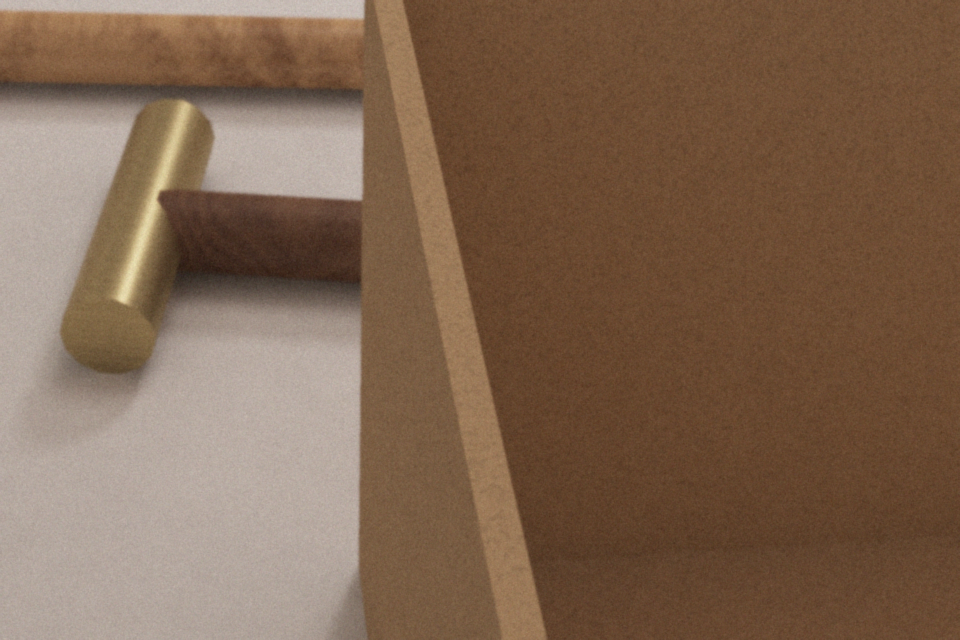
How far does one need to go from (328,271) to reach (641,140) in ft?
0.590

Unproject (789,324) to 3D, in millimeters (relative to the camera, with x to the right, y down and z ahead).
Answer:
(73, 1, 463)

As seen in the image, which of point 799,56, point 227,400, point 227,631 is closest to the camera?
point 799,56

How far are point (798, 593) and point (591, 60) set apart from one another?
0.517ft

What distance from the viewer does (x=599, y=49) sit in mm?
412

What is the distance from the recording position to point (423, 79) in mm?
410

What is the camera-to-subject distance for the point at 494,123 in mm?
419

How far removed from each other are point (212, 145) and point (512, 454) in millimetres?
204

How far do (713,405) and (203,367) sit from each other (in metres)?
0.161

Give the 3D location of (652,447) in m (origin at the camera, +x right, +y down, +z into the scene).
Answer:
(0.042, 0.031, 0.480)

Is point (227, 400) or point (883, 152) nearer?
point (883, 152)

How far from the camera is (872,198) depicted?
444mm

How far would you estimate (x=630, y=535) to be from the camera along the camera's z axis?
1.630 feet

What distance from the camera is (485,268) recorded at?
17.37 inches

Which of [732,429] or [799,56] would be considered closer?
[799,56]

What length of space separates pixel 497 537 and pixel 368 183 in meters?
0.167

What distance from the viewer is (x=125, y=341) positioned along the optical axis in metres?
0.549

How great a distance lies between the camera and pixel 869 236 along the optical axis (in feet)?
1.478

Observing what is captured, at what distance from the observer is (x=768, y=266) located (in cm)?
45.2

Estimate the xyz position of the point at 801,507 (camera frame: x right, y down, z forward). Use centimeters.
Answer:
(8.2, 4.8, 49.9)

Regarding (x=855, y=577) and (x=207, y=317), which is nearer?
(x=855, y=577)

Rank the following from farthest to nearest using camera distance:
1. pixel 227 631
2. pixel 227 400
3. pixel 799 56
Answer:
pixel 227 400 > pixel 227 631 > pixel 799 56

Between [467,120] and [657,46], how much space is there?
43mm
